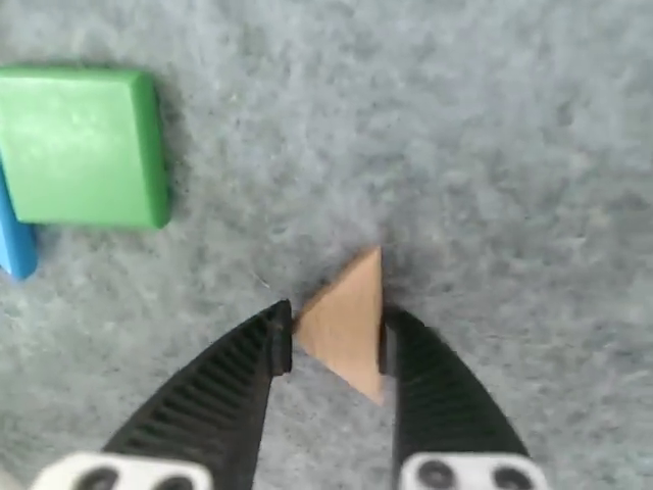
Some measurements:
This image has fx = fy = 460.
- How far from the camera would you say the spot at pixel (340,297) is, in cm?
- 11.4 centimeters
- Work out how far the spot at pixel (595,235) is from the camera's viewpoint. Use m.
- 0.105 meters
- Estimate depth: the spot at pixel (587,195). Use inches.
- 4.0 inches
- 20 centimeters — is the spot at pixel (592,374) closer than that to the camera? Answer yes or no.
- yes
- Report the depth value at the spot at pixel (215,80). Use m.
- 0.100 meters
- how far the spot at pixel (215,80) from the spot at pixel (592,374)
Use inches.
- 4.7 inches
